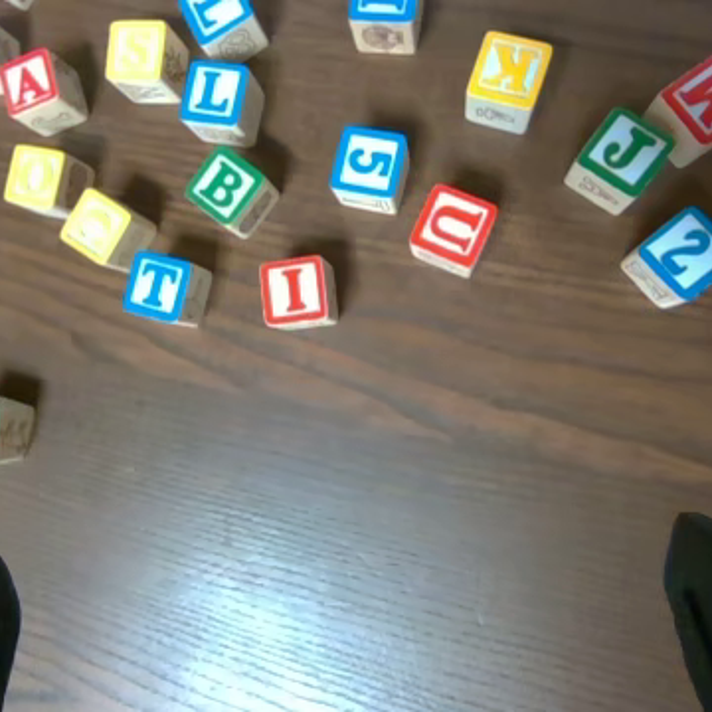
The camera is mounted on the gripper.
Measuring the gap starting at the yellow block at [511, 68] and ending at the gripper, which direction would the ruler point, from the camera's view, right or left? left
If the robot turns its camera a little to the left, does the yellow block at [511, 68] move toward the middle of the view? no
